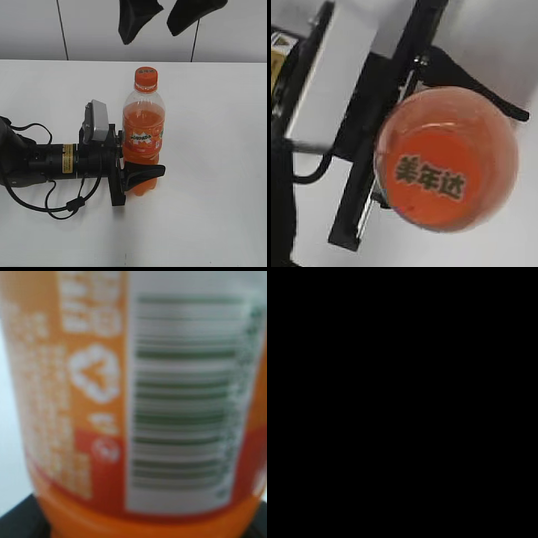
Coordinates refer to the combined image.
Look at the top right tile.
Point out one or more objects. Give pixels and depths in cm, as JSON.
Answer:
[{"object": "cap", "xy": [437, 175], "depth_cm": 16.7}]

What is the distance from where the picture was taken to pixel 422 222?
0.171 meters

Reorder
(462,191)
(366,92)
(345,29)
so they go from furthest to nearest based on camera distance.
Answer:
(366,92) > (345,29) > (462,191)

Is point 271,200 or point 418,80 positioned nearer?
point 271,200

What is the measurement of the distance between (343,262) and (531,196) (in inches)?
5.93

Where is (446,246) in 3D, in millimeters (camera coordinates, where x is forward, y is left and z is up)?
(416, -32, -83)

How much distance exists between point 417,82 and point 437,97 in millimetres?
109

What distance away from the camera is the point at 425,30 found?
32.7cm

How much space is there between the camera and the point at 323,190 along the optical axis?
42.8 cm

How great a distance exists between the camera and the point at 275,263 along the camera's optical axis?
4.41 inches

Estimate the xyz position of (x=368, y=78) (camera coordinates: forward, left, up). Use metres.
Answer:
(0.306, 0.020, 0.031)

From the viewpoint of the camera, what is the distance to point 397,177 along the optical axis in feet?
0.558

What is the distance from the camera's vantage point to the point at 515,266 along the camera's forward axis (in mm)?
408

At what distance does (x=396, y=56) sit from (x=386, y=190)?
15.4 centimetres

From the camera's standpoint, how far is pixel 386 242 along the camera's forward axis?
425mm

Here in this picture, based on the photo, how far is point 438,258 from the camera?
41.8 centimetres

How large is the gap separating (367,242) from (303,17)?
180 mm

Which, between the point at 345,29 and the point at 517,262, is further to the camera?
the point at 517,262
